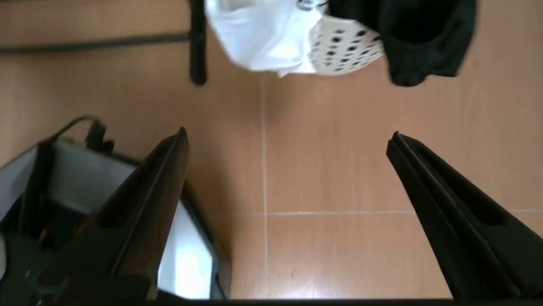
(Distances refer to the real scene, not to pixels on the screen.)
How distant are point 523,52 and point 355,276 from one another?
686 millimetres

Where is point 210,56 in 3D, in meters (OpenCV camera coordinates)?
(-0.160, -0.259, 0.741)

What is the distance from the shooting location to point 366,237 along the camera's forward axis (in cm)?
66.3

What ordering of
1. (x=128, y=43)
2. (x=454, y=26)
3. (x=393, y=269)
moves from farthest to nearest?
(x=128, y=43), (x=393, y=269), (x=454, y=26)

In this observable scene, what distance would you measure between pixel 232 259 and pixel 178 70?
1.690 ft

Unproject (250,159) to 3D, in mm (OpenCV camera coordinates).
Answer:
(-50, 16, 702)

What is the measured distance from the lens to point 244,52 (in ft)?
1.40

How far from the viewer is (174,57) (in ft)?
2.47

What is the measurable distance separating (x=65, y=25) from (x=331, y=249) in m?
0.97

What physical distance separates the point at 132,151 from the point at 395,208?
69.1 centimetres

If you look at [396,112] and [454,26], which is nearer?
[454,26]

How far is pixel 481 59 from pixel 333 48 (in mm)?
455

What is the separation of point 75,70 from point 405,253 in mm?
1009

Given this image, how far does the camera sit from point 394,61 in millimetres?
311

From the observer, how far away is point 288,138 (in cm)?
69.3

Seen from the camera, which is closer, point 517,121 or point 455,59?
point 455,59

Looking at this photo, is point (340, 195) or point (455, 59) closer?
point (455, 59)

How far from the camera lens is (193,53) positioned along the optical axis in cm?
72.3

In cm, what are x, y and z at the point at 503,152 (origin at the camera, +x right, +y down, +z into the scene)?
(55.9, -0.1, 65.4)

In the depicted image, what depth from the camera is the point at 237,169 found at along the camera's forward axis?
2.307 feet

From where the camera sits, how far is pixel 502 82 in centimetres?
66.4

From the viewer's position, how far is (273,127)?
70.1cm

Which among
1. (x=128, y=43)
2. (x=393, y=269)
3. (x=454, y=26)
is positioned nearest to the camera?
(x=454, y=26)
